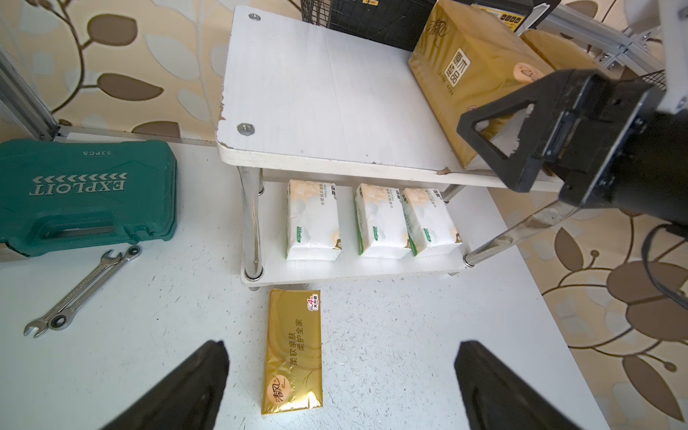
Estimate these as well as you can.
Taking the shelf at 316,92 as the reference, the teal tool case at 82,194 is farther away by 169 mm.
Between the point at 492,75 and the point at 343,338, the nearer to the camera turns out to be the point at 492,75.
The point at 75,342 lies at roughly 346 mm from the camera.
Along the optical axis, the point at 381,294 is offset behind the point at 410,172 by 307 mm.
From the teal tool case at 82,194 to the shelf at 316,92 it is 439 mm.
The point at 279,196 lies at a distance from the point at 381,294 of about 288 mm.
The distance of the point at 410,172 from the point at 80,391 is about 499 mm.
